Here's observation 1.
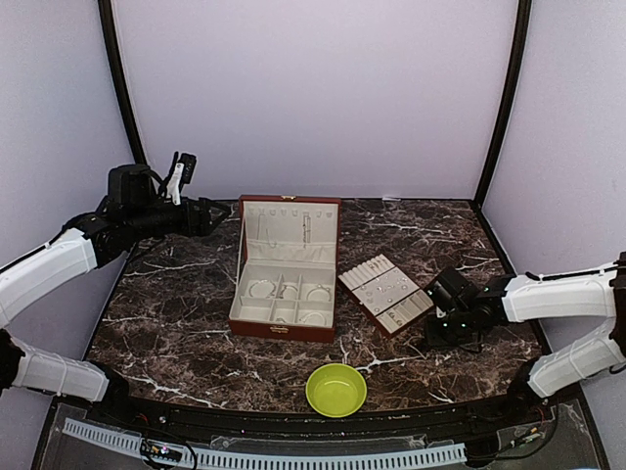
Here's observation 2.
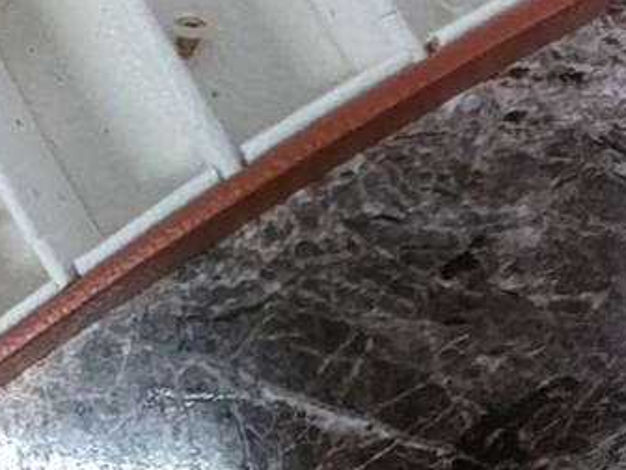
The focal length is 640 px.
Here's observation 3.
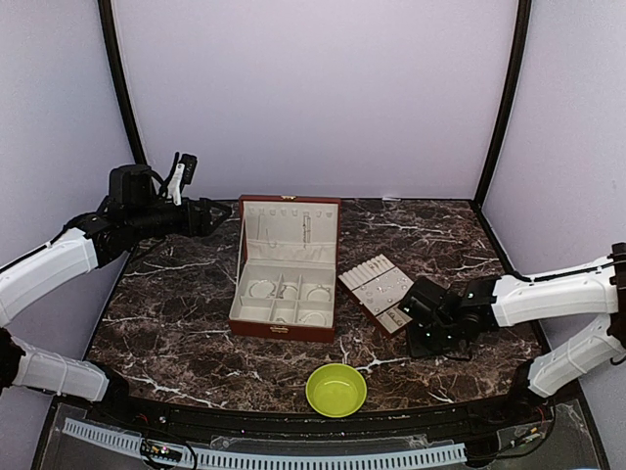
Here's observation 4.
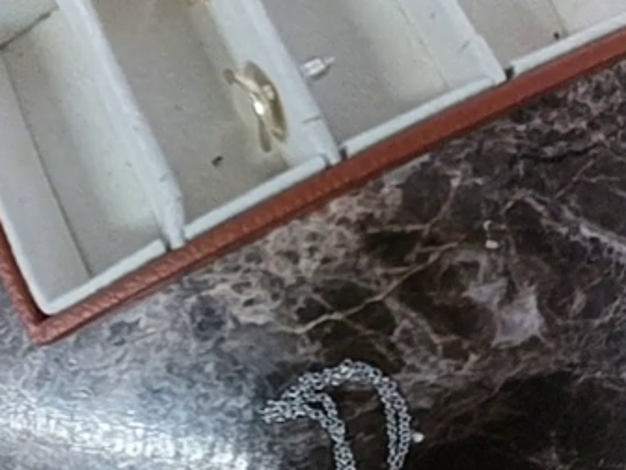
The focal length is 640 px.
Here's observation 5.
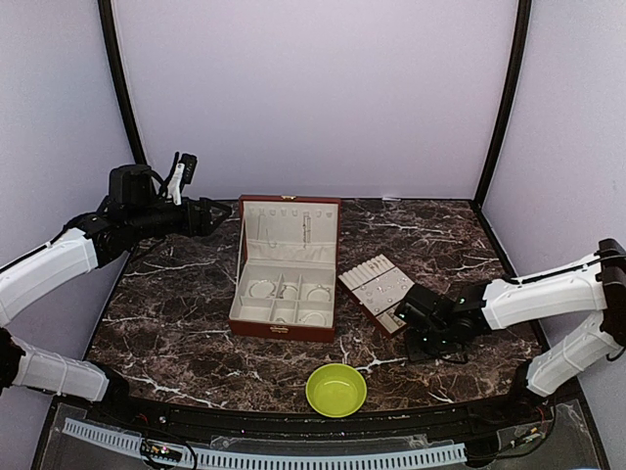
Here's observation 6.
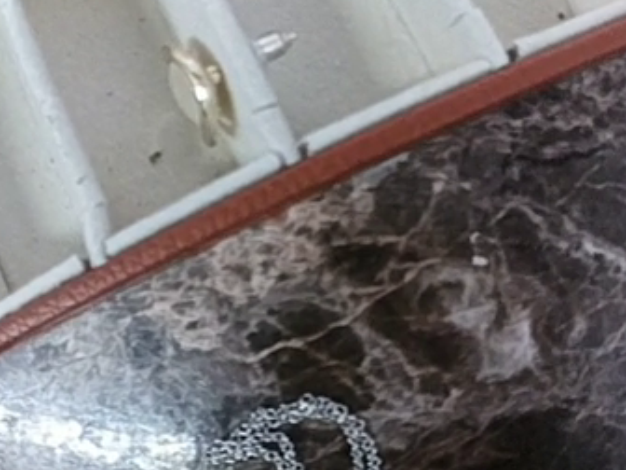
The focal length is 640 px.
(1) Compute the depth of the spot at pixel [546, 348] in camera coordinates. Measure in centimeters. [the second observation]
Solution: 8.8 centimetres.
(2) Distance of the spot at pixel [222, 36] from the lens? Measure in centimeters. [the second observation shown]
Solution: 9.0 centimetres.
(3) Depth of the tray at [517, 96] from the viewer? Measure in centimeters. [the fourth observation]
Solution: 7.9 centimetres.
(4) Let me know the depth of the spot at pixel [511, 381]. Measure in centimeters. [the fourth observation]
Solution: 10.4 centimetres.
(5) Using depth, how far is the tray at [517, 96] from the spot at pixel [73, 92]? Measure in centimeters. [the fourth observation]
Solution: 7.6 centimetres.
